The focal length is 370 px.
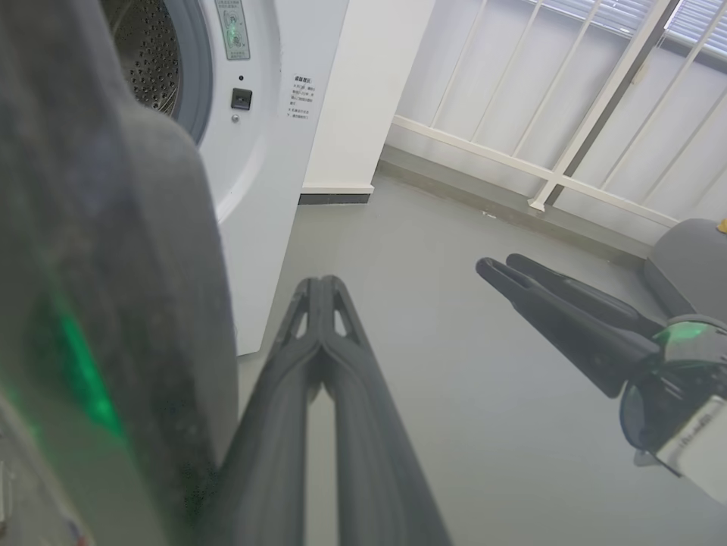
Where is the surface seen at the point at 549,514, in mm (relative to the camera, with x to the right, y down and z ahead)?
(321, 418, 658)

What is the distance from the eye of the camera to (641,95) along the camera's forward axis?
148.2cm

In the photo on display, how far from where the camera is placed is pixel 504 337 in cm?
103.4

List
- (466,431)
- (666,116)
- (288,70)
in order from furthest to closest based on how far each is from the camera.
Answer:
(666,116)
(466,431)
(288,70)

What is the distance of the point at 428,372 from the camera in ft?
2.773

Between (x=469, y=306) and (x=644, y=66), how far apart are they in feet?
4.055

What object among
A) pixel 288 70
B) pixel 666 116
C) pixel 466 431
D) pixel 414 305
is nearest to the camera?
pixel 288 70

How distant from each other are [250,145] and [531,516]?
0.734 metres

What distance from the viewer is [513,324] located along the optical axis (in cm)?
109.0

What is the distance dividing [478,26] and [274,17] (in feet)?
4.873

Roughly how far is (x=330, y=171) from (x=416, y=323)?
58.4 centimetres

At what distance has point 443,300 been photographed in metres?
1.081

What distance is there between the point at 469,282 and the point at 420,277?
0.176 meters

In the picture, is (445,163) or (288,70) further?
(445,163)

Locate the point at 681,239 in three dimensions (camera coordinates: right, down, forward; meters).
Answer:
(1.148, -0.122, 1.376)

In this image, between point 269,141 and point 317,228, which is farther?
point 317,228

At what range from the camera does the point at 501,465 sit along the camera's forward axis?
2.331ft

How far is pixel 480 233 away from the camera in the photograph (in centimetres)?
154.4

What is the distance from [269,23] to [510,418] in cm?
82.8

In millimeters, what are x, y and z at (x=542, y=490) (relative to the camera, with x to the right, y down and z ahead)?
(324, 395, 694)

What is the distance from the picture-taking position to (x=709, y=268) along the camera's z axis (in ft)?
4.015

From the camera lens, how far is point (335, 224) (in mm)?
1236
